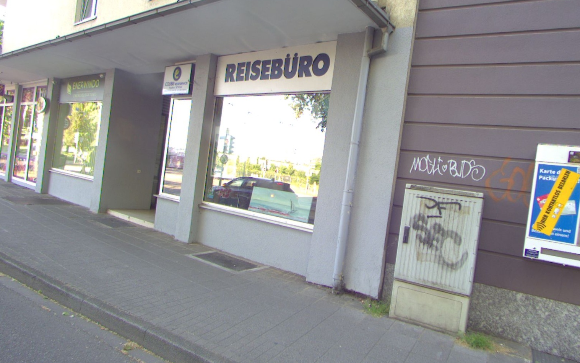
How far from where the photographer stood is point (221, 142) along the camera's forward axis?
654 cm

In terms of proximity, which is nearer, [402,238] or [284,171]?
[402,238]

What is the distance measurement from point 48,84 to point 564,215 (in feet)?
41.3

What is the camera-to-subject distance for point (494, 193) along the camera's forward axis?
12.3ft

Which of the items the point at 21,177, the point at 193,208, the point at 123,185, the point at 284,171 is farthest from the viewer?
the point at 21,177

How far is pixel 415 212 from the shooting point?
384cm

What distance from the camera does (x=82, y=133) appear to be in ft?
37.0

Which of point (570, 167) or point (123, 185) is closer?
point (570, 167)

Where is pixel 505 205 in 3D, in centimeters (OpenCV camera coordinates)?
(219, 23, 371)

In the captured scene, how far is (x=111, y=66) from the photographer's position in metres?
8.57

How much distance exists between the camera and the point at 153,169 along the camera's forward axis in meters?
9.63

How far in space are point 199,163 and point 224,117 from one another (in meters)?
0.87

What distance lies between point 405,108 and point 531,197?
1.57m

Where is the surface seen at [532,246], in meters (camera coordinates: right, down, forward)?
(2.24, 0.57, 3.34)

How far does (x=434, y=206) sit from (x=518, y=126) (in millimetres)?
1152

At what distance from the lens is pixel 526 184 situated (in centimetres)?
363

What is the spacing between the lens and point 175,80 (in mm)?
7165

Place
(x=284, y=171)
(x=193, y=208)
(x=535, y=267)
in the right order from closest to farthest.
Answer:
(x=535, y=267) → (x=193, y=208) → (x=284, y=171)

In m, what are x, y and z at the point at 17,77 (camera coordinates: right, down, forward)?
(-8.00, -2.93, 11.67)

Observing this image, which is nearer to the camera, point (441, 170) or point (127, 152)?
point (441, 170)

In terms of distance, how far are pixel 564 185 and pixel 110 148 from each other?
858cm

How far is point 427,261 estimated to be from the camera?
374cm

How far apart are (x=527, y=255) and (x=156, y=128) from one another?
854 centimetres
